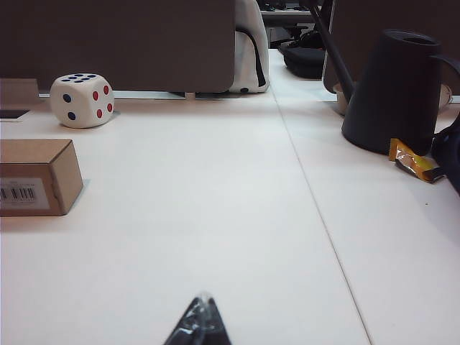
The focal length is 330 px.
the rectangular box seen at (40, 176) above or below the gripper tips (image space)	Above
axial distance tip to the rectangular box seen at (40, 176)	8.9in
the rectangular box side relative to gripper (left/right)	Left
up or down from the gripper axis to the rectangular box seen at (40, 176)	Down
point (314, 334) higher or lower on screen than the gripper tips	Lower
